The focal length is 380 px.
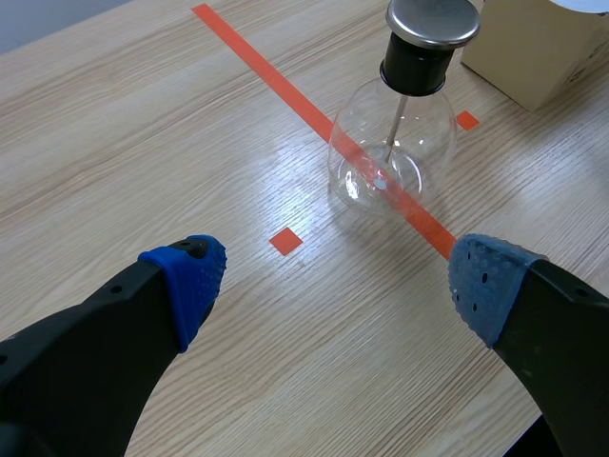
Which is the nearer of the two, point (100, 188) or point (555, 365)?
point (555, 365)

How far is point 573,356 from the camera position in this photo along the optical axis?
77 millimetres

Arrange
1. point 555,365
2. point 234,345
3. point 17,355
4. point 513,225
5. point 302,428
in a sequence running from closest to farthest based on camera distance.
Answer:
point 17,355, point 555,365, point 302,428, point 234,345, point 513,225

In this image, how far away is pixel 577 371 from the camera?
7.7 cm

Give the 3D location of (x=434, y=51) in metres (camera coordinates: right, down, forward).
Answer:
(0.066, -0.097, 0.194)

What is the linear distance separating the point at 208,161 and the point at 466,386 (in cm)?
27.8

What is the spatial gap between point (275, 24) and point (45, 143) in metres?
0.276

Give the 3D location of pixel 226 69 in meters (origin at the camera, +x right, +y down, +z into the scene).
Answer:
(-0.086, -0.179, 0.397)

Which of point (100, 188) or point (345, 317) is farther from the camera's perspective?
point (100, 188)

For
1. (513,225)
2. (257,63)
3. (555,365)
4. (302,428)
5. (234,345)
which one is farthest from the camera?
(257,63)

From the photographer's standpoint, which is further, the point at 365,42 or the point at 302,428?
the point at 365,42

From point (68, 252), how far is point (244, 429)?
0.201m

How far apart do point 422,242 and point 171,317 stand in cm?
24.2

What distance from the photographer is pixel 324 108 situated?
14.58 inches

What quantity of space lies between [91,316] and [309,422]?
20.8 centimetres

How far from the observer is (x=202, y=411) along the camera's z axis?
0.250 metres

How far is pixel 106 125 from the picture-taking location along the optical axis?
366mm

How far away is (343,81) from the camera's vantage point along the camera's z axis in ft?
1.270

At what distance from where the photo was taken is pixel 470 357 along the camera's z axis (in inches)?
10.33

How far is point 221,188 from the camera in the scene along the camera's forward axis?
33.0cm

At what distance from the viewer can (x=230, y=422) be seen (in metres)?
0.247

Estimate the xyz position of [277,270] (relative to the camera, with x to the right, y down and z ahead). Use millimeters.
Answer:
(-24, 27, 294)

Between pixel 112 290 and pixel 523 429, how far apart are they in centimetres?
26.8
